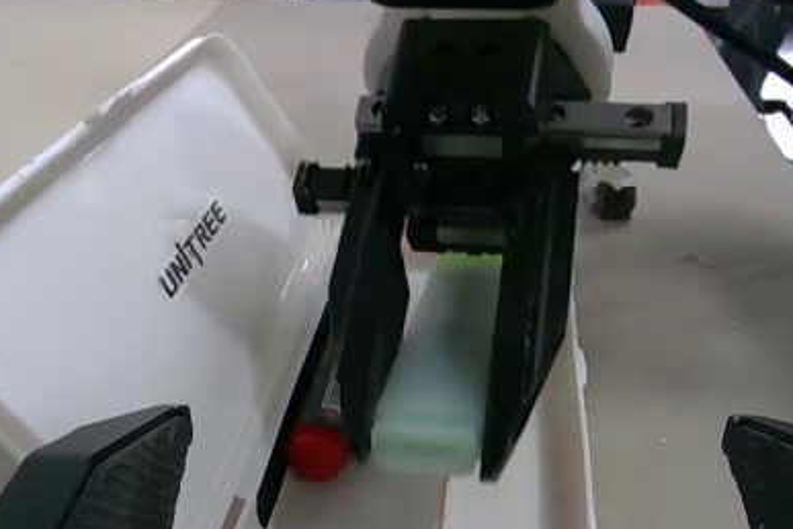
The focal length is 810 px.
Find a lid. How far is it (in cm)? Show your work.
Location: (146, 269)
Edge pixels: (39, 158), (270, 448)
Size in the image = √((270 - 39)² + (448 - 158)²) = 371 px
Physical size ≈ 9.0 cm
Depth = focal length · physical size / size in the image = 810 · 9.0 / 371 = 19.6 cm
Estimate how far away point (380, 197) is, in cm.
19.0
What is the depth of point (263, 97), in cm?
28.5
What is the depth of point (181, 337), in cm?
20.0
